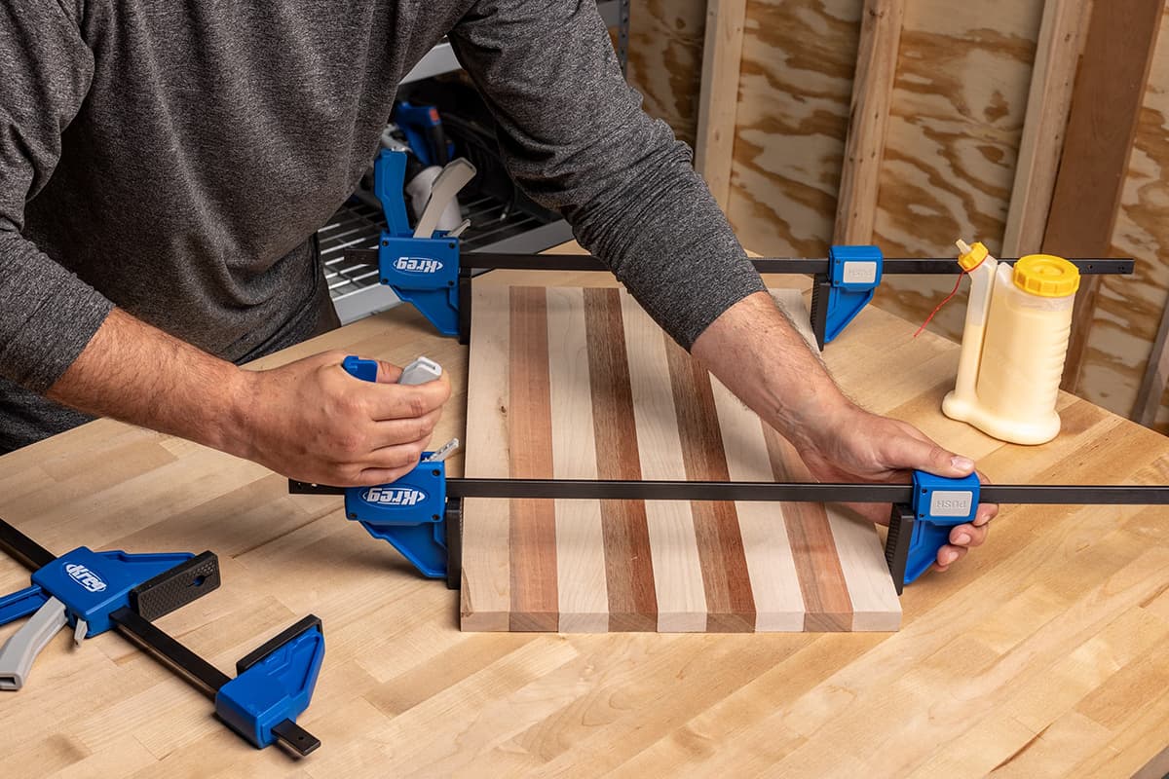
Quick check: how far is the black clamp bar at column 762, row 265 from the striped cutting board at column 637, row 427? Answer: 0.24 m
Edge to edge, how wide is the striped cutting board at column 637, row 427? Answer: 0.33 m
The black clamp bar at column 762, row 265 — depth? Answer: 1.75 m
